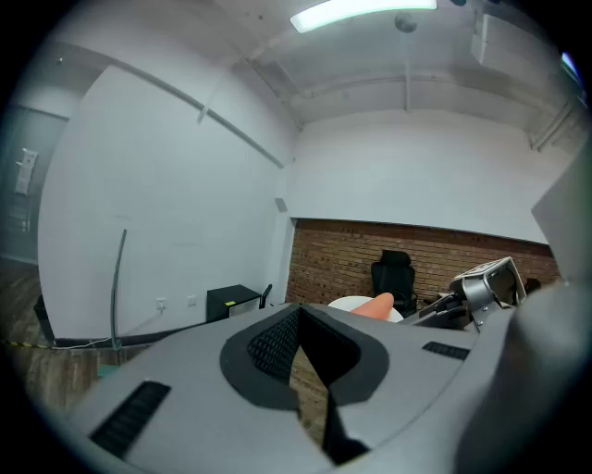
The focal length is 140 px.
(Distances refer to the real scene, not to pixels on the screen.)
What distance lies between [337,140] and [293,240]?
62.27 inches

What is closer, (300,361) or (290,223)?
(300,361)

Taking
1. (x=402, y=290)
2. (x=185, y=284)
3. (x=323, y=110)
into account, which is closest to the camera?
(x=185, y=284)

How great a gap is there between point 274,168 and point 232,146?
0.66m

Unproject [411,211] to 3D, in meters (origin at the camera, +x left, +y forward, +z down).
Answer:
(-1.176, 1.208, -0.257)

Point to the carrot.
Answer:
(376, 305)

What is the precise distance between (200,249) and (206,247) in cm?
6.3

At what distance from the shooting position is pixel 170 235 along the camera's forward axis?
0.88 meters

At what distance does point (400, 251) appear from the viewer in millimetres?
1344

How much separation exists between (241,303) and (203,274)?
0.45m

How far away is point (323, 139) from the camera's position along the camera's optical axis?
1818 mm

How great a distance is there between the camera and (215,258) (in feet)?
4.03

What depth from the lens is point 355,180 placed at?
153.4 cm

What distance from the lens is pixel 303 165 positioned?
1.93m

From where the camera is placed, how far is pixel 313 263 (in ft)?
6.10

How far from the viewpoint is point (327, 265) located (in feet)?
5.76

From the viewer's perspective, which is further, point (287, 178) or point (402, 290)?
point (287, 178)

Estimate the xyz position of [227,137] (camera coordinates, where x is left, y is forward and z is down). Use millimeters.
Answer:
(714, 1150, -999)
